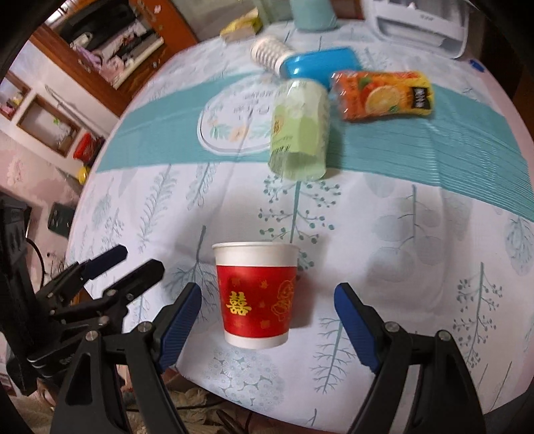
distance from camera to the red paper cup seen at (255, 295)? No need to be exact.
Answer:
13 cm
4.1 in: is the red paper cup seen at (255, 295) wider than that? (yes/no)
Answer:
No
